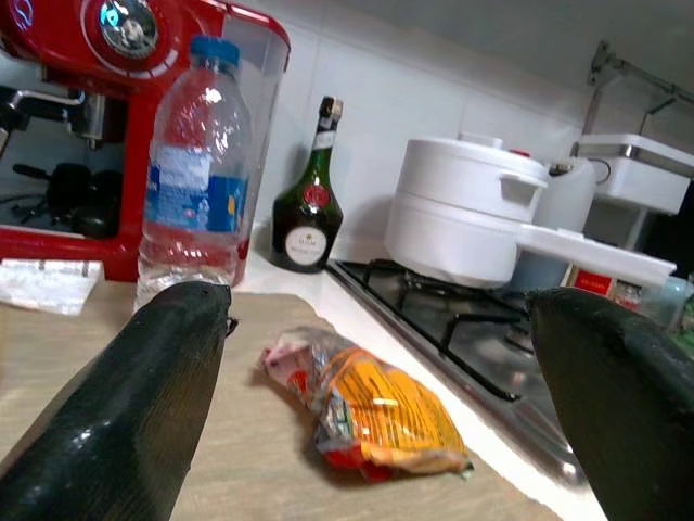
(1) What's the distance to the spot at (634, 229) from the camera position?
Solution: ~104.3 cm
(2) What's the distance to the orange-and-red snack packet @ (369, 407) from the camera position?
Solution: ~23.1 cm
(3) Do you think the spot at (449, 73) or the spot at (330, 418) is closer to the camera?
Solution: The spot at (330, 418)
